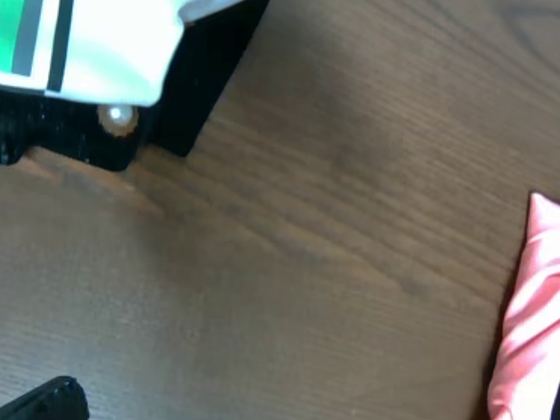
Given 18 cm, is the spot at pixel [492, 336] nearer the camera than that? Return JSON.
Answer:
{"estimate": false}
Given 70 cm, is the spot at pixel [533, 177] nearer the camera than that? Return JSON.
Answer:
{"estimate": true}
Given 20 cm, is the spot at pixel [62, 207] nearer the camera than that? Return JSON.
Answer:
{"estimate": false}
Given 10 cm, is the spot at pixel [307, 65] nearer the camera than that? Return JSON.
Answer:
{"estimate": false}
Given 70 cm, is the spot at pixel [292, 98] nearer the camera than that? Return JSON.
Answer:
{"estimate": true}
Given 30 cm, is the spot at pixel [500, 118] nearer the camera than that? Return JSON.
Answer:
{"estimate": false}
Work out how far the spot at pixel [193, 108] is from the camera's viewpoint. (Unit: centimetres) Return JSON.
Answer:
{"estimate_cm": 30.6}
